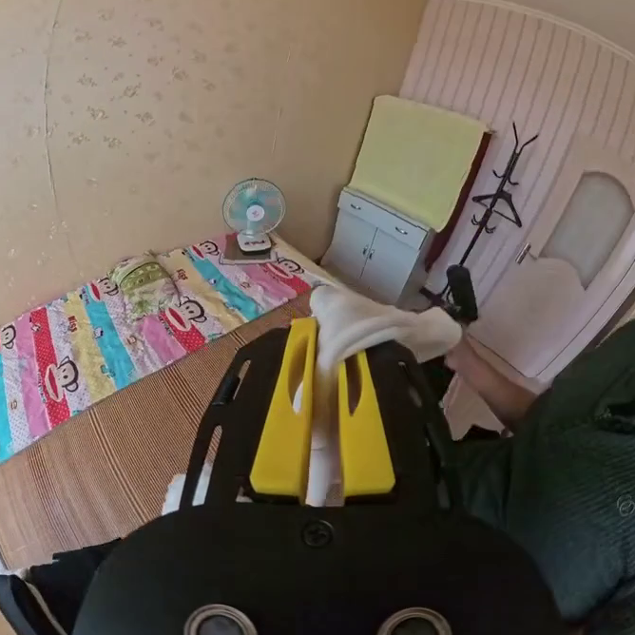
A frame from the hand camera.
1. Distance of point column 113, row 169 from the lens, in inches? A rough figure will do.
Roughly 40in.
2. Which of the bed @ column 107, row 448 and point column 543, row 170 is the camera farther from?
Point column 543, row 170.
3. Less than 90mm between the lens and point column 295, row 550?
Yes.
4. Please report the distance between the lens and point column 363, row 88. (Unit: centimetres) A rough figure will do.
Roughly 171cm.
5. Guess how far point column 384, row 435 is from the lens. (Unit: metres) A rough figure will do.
Roughly 0.07m.
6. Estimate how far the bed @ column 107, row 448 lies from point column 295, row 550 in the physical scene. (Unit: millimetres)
Roughly 1082mm.
